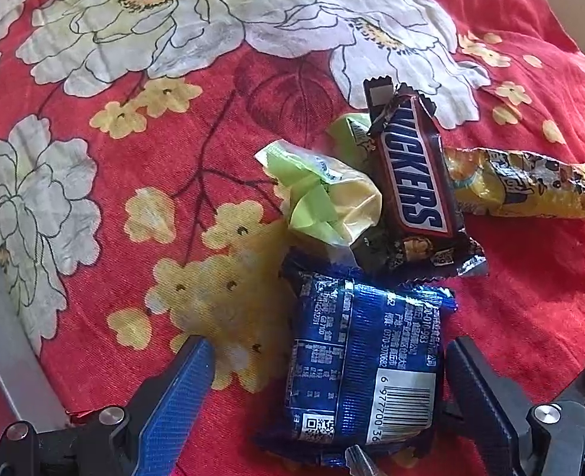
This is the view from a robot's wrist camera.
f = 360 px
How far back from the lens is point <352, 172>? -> approx. 12.0 centimetres
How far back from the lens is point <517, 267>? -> approx. 14.1 centimetres
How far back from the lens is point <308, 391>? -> approx. 10.2 centimetres
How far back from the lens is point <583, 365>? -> approx. 11.9 centimetres
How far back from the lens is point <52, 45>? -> approx. 15.7 centimetres
